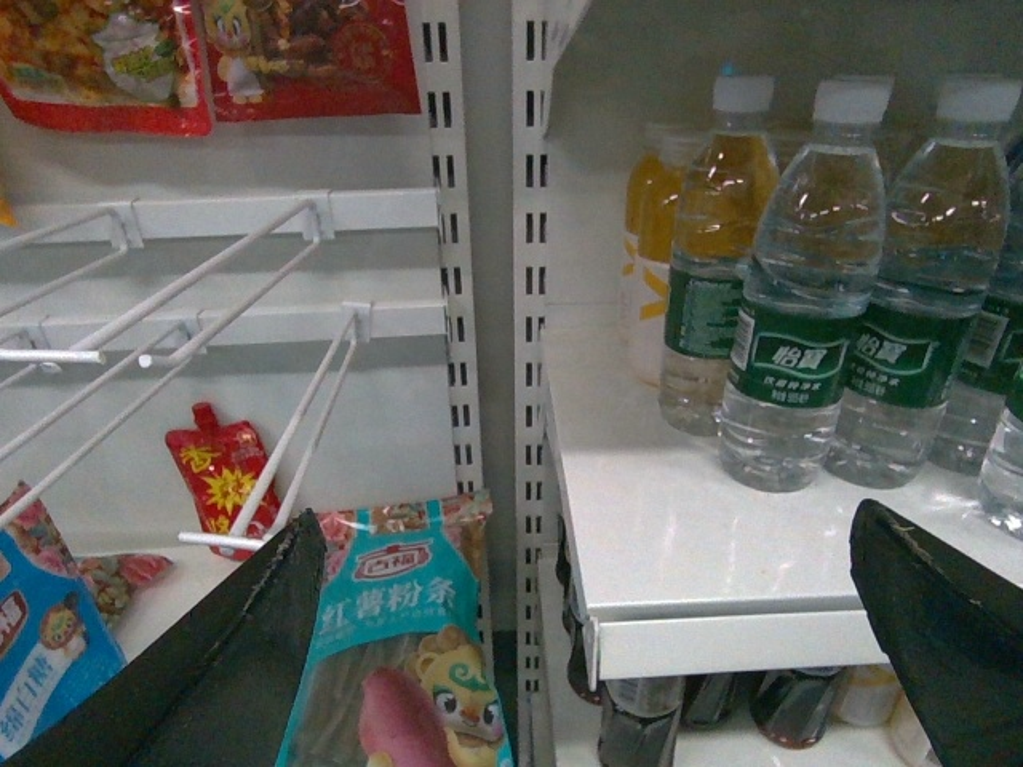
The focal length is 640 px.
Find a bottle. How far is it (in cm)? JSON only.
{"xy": [808, 283], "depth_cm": 32.7}
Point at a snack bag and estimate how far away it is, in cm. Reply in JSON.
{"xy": [395, 691], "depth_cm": 48.8}
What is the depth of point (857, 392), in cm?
37.2
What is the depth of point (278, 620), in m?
0.083
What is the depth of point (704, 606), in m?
0.321
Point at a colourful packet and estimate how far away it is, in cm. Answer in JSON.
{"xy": [285, 56], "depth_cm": 43.2}
